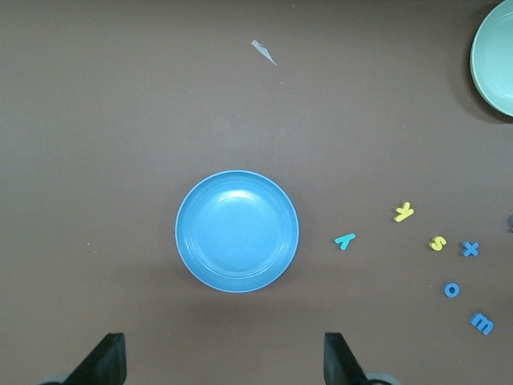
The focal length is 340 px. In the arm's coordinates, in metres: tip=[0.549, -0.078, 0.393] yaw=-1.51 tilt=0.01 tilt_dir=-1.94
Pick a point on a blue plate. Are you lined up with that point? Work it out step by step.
Blue plate: at (237, 221)
Spot straight below the gripper: (239, 228)
Offset right in the picture ≈ -0.002 m
Offset up in the picture ≈ 0.012 m
Picture right, in the arm's axes = (cos(yaw), sin(yaw)) = (cos(-1.51), sin(-1.51)) = (0.061, -0.998)
Picture up, in the arm's axes = (-sin(yaw), cos(yaw)) = (0.998, 0.061)
Move = offset right × picture right + offset up × picture up = -0.002 × (0.061, -0.998) + 0.012 × (0.998, 0.061) = (0.012, 0.003) m
Goal = tip + move = (0.549, -0.078) + (0.012, 0.003) = (0.561, -0.075) m
Length of the move = √(0.012² + 0.003²) = 0.012 m
Lined up (within 0.02 m)? 0.012 < 0.02, so yes
